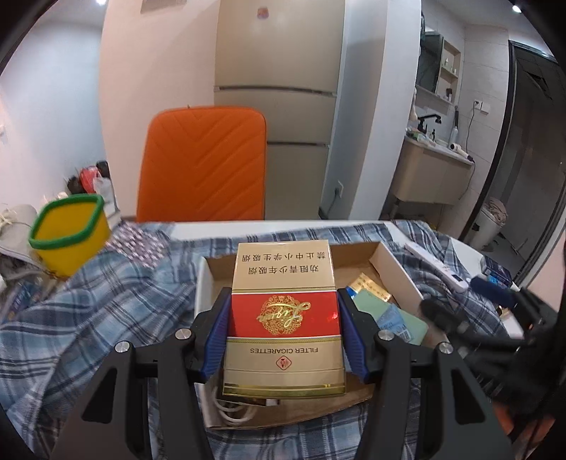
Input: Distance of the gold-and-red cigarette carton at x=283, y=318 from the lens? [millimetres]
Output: 99 mm.
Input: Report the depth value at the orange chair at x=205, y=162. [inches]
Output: 19 in.
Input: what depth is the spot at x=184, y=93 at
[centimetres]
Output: 104 cm.
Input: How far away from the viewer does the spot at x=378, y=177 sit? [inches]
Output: 45 in.
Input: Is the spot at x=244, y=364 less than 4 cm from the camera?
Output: No.
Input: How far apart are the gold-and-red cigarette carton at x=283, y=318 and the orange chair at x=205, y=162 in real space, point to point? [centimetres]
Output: 48 cm.
